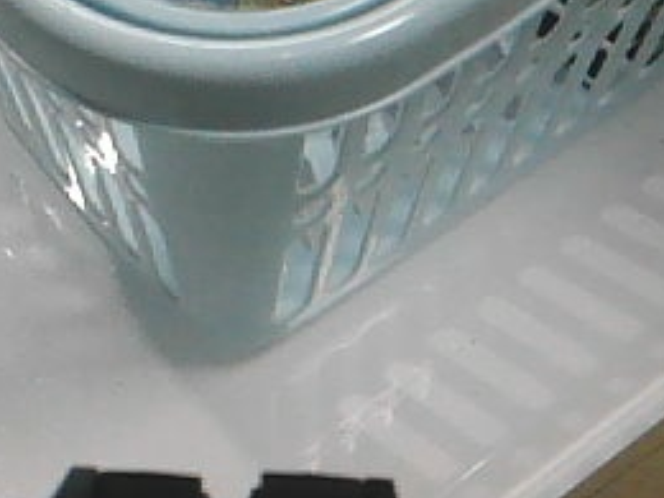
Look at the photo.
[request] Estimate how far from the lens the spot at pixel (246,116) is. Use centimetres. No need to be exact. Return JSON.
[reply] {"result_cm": 23}
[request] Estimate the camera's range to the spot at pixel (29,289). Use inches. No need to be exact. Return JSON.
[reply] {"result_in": 16}
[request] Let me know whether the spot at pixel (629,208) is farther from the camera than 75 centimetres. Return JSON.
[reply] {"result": false}
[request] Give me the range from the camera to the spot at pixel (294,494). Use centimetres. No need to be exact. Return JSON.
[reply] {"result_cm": 11}
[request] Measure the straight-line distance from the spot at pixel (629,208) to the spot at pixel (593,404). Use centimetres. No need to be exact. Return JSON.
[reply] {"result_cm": 8}
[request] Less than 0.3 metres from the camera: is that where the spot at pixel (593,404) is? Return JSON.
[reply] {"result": false}
